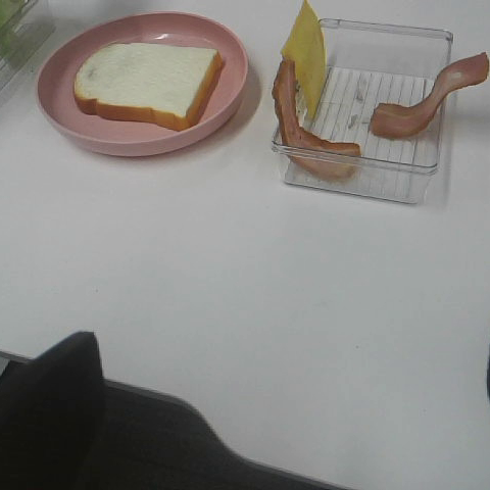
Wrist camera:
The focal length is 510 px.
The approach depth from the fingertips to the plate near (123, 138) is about three hundred seventy-two millimetres.
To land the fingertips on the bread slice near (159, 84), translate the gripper one hundred thirteen millimetres to the left, twenty-five millimetres up and four hundred one millimetres forward.
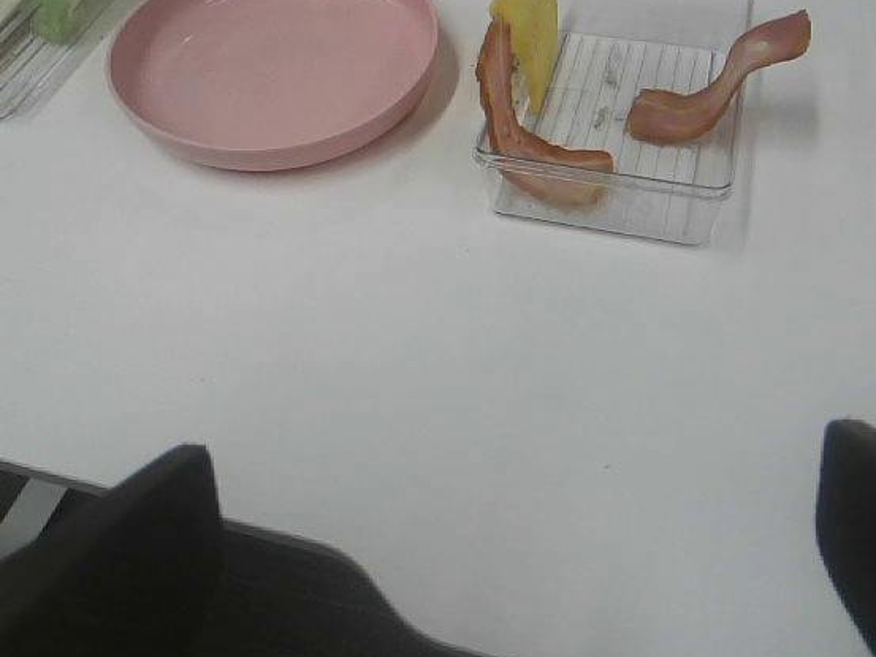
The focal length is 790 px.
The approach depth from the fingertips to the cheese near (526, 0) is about three hundred seventy-seven millimetres.
